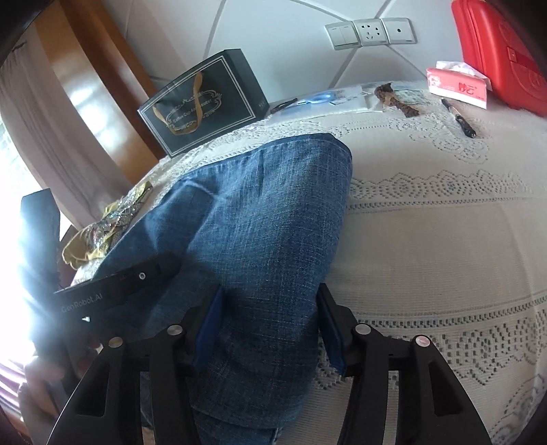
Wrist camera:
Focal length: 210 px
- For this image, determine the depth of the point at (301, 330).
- Its depth is about 9.0 cm.
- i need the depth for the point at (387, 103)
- Approximately 25.1 cm.
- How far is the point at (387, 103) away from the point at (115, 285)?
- About 40.1 cm apart.
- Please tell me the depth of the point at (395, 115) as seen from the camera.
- 22.4 cm from the camera.
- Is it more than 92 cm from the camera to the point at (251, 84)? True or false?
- False.
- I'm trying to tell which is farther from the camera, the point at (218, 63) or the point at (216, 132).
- The point at (216, 132) is deeper.
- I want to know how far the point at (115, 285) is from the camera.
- Roughly 10.5 cm from the viewpoint.
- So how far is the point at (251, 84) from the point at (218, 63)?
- ~9.5 cm
